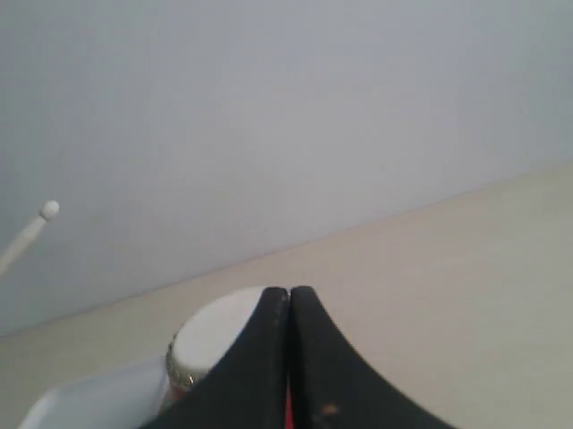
Which way and how far, horizontally and vertically, to line the fingers up with the drum? Answer in m.
Answer:
left 0.058 m; down 0.157 m
What's the remaining forward stroke to the drum? Answer in m.
Answer:
around 0.185 m
